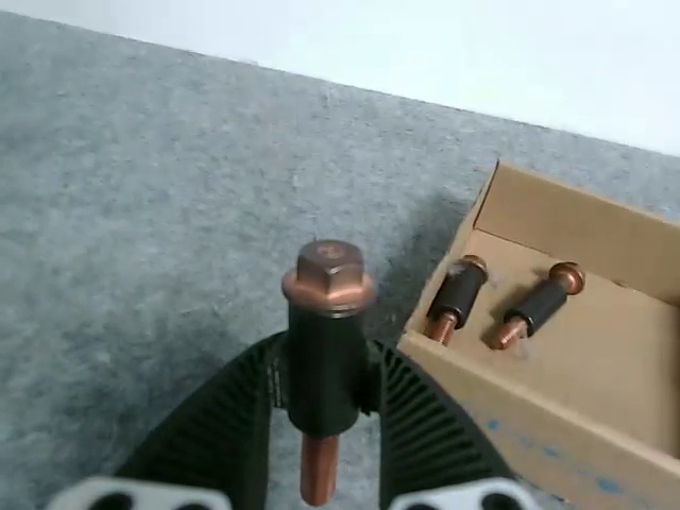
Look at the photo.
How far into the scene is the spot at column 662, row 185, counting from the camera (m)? Approx. 0.382m.
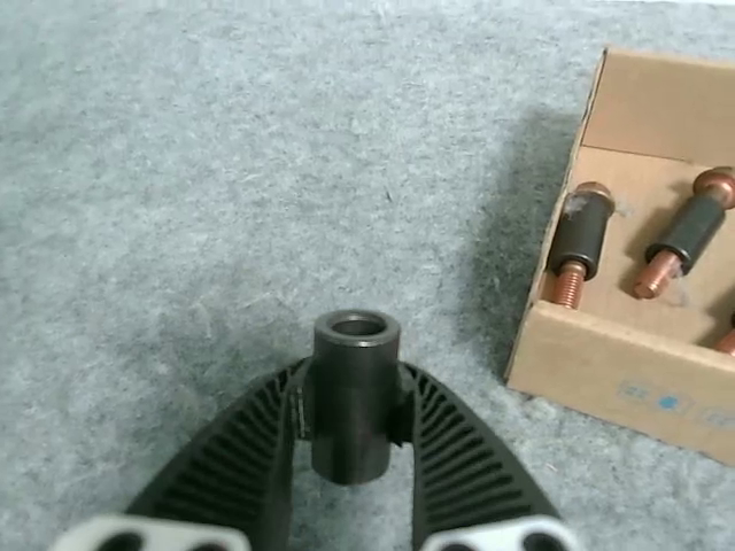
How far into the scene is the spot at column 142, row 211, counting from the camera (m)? Approx. 0.259m.
